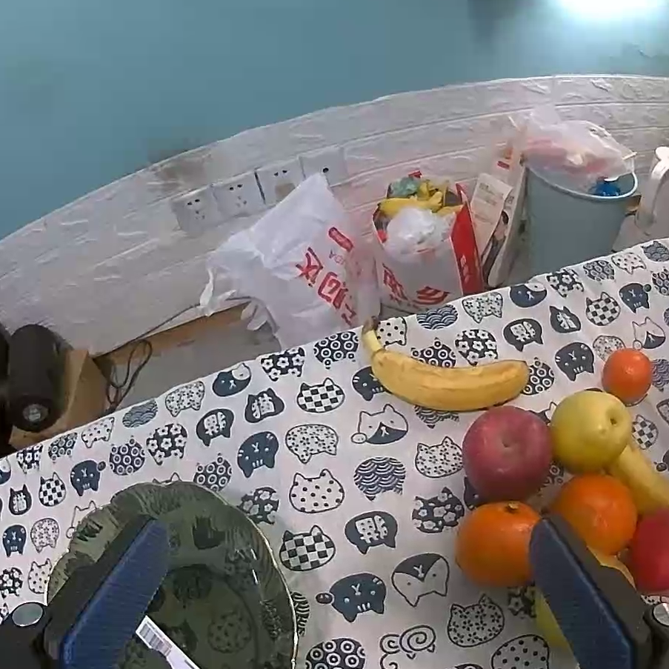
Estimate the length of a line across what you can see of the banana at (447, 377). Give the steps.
Physical size ≈ 13.2 cm
Edges: (368, 358), (516, 394)
Apparent size = √((516 − 368)² + (394 − 358)²) = 152 px
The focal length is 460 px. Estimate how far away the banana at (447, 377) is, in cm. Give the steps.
Distance from the camera = focal length × physical size ÷ apparent size = 460 × 13.2 ÷ 152 = 39.9 cm
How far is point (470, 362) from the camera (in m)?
0.404
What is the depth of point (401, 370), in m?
0.376
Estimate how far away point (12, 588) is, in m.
0.349
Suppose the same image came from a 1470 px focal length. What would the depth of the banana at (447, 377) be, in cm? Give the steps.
Distance from the camera = focal length × physical size ÷ apparent size = 1470 × 13.2 ÷ 152 = 127.7 cm
